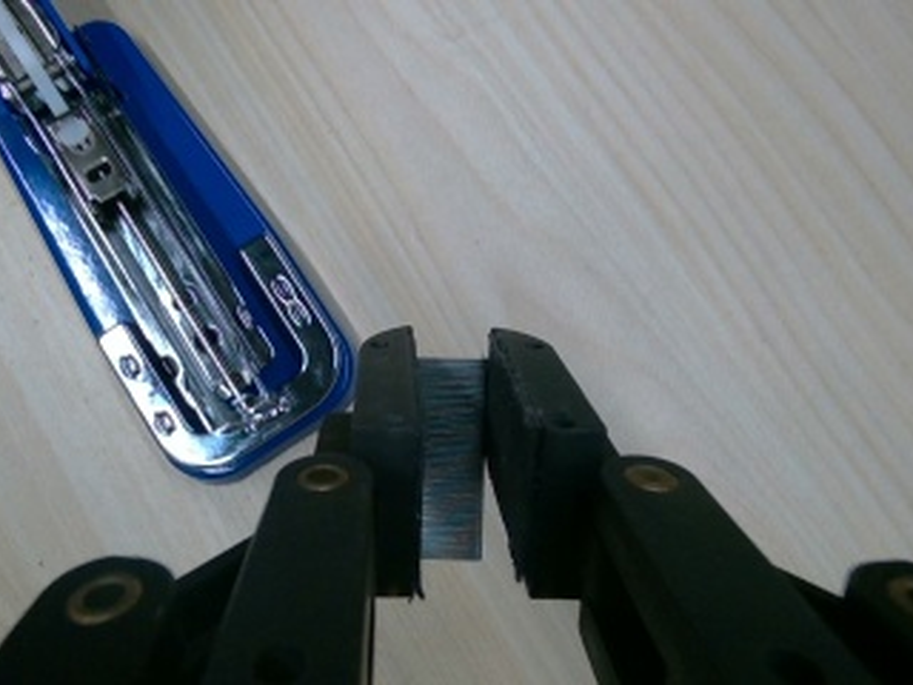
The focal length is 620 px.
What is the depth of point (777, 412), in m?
0.18
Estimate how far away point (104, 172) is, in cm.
15.3
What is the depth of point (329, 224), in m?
0.18
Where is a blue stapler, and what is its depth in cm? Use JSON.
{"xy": [221, 338], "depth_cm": 16.2}
